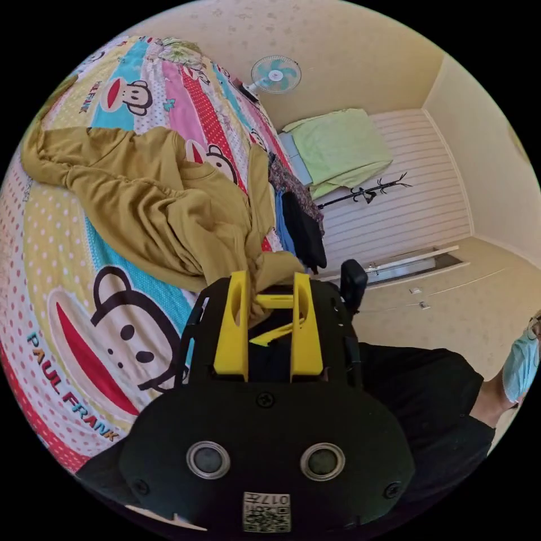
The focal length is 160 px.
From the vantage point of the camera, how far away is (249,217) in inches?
14.08

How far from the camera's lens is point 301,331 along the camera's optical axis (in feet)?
0.253

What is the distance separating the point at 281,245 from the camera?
49.5 centimetres

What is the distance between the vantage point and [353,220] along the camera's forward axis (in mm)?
1824

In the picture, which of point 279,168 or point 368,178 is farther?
point 368,178

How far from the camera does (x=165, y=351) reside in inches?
6.13

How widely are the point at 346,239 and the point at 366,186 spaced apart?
2.427 feet

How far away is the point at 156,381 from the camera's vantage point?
13.5cm

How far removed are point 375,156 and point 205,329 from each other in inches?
82.27

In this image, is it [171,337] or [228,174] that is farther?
[228,174]

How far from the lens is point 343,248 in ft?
6.695

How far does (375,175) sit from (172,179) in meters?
2.099

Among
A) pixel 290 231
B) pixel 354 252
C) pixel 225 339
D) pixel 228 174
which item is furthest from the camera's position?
pixel 354 252

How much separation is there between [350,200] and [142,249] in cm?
213.7

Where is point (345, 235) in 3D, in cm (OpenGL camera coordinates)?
(97.6, 54.5, -196.2)

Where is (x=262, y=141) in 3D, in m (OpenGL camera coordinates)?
(-0.047, 0.636, -0.591)

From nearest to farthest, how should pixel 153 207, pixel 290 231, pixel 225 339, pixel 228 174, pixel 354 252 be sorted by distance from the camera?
pixel 225 339 < pixel 153 207 < pixel 228 174 < pixel 290 231 < pixel 354 252

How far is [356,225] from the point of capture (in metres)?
1.836

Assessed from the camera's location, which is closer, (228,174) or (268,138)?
(228,174)

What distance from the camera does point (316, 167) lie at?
1.427 m

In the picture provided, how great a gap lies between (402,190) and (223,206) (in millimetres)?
2198

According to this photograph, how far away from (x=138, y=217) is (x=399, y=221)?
2339mm

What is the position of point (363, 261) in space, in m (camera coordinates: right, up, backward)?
(1.246, 0.203, -1.970)
